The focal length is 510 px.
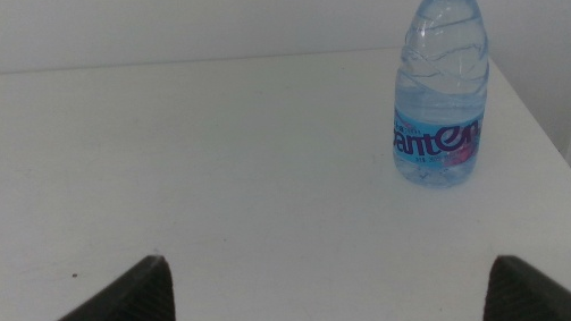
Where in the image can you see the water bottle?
(442, 89)

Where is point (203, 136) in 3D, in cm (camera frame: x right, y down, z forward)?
(-7.8, -2.3, 49.1)

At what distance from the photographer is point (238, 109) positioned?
53.2 centimetres

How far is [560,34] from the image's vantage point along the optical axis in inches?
24.67

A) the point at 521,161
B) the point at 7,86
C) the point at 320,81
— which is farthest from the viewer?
the point at 7,86

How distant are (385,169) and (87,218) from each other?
9.52 inches

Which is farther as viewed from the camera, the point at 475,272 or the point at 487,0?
the point at 487,0

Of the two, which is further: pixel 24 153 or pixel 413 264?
pixel 24 153

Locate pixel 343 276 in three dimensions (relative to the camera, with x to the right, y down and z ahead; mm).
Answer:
(38, 76, 336)

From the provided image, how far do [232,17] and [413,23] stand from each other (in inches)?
11.89

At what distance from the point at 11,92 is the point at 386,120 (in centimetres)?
43.0

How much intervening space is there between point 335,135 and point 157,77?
24.9 cm

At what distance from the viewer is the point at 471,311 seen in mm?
306

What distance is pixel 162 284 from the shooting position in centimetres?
10.9

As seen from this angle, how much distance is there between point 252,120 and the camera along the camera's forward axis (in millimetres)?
512

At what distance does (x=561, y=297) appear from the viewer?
9.3 centimetres

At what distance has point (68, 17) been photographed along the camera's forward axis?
2.009 feet

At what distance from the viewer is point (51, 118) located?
54.2 centimetres
